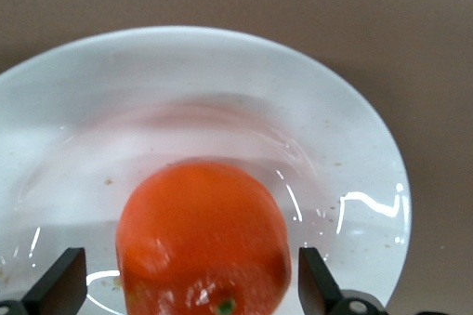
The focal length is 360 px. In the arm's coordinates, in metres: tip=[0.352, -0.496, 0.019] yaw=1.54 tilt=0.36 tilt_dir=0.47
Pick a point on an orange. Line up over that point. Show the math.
Orange: pixel (203, 249)
Where the gripper would land: (193, 255)
Gap right in the picture ≈ 0.001 m
Gap up in the picture ≈ 0.028 m
Picture right, in the arm's axes = (cos(yaw), sin(yaw)) = (cos(1.54), sin(1.54)) = (0.031, 1.000)
Picture up, in the arm's axes = (-sin(yaw), cos(yaw)) = (-1.000, 0.031)
Move = gap right * picture right + gap up * picture up = 0.001 * (0.031, 1.000) + 0.028 * (-1.000, 0.031) = (-0.028, 0.002) m
Target = tip + move = (0.352, -0.496) + (-0.028, 0.002) = (0.324, -0.494) m
Distance to move = sqrt((-0.028)^2 + 0.002^2) = 0.028 m
Lined up already (within 0.02 m)? 0.028 >= 0.02, so no
